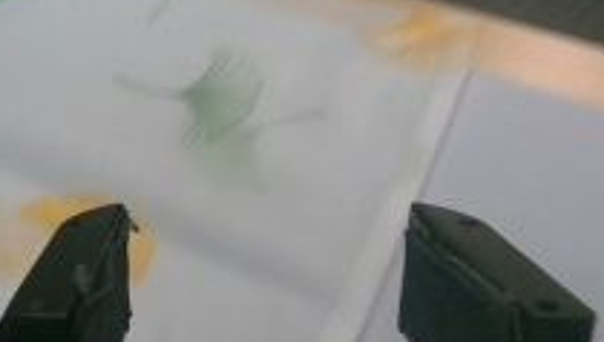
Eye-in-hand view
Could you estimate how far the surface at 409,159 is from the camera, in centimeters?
25.1 cm or so.

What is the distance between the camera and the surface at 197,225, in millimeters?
I'd estimate 225 mm.

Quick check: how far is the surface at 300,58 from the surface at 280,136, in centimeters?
4.5 cm or so.

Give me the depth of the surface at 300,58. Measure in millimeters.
I'd say 282 mm.

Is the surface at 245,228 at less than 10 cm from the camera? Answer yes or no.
No.

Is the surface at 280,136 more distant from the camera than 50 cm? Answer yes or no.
No.

